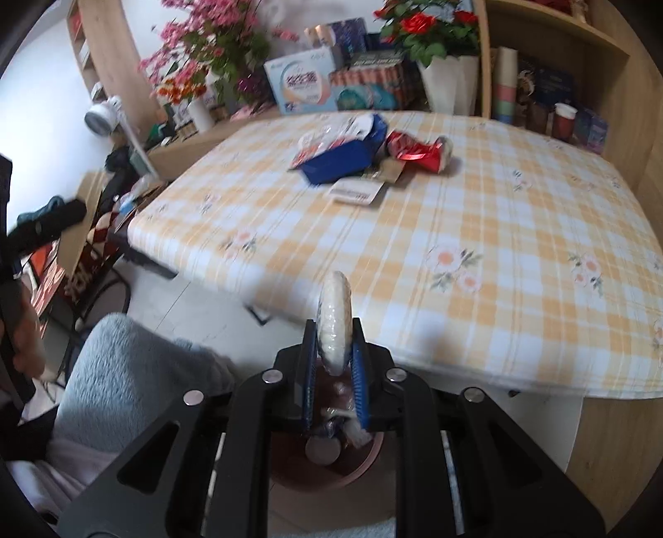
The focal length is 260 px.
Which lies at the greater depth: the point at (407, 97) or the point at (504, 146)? The point at (407, 97), it's more distant.
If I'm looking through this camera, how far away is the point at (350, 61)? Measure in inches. Looks like 25.7 in.
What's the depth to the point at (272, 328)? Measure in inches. It's about 32.3 in away.
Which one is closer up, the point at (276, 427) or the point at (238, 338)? The point at (276, 427) sits closer.
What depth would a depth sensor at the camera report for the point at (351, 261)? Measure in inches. Roughly 11.1 in from the viewpoint.
